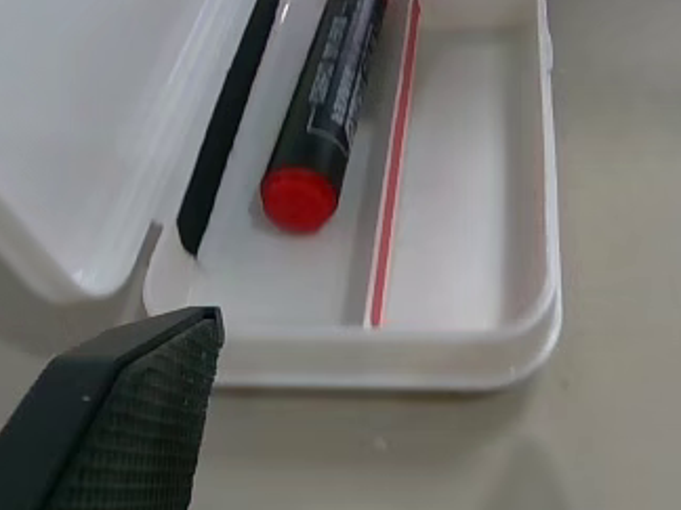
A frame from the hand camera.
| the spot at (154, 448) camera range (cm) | 8.4 |
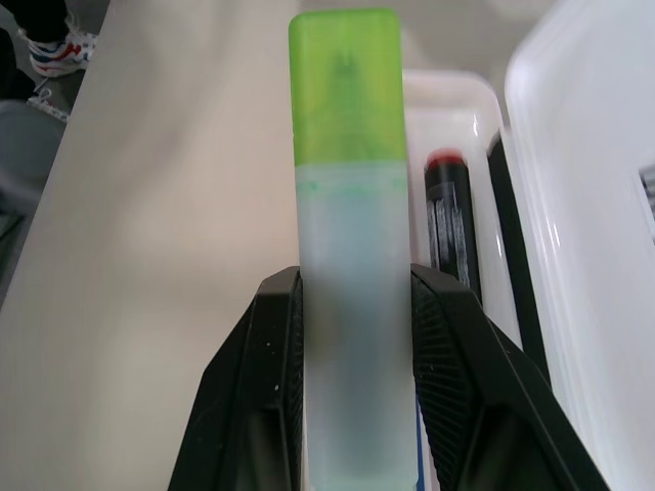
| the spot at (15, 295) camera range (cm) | 16.1 |
